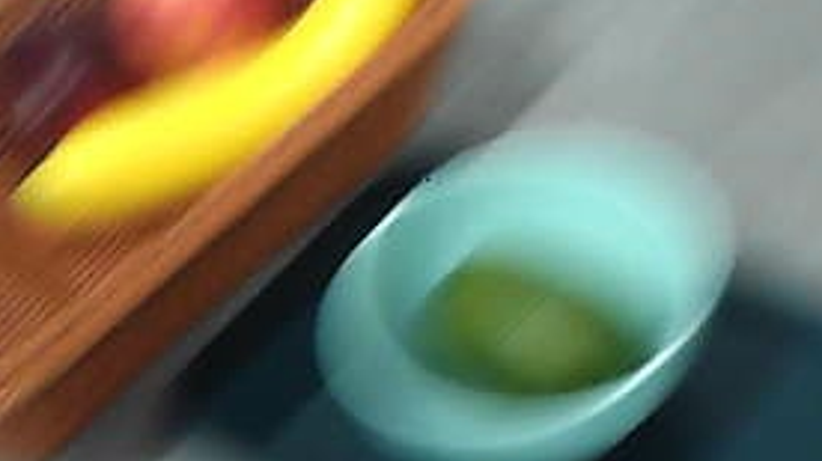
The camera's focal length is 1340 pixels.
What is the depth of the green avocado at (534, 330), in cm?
44.3
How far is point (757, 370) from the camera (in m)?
0.473
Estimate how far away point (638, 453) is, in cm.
45.6
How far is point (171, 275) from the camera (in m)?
0.477
